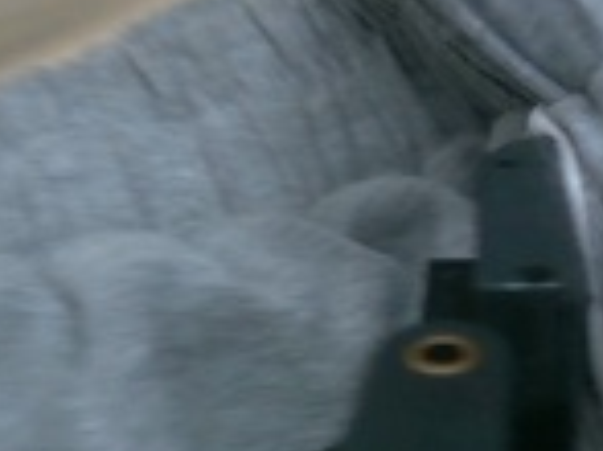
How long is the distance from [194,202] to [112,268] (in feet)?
0.071

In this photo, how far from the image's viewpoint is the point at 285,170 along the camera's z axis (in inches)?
7.53

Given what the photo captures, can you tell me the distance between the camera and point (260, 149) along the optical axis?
0.632 feet

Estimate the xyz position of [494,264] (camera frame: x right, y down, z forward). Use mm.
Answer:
(18, 4, 83)

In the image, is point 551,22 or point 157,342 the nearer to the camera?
point 551,22

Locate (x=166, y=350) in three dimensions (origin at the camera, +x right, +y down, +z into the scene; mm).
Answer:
(-22, 21, 165)

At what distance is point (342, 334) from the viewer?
17.0cm

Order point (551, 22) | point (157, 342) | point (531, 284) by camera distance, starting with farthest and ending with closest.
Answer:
point (157, 342), point (551, 22), point (531, 284)

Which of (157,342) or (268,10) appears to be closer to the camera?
(157,342)

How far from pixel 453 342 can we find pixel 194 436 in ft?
0.295

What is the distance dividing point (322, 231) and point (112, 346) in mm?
44

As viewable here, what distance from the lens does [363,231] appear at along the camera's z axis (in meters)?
0.180

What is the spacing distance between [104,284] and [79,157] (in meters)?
0.031

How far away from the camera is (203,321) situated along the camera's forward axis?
0.169m

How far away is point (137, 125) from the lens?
0.638 feet

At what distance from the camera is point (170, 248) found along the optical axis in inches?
7.03

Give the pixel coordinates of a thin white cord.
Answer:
(572,157)

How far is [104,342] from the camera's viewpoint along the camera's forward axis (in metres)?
0.163
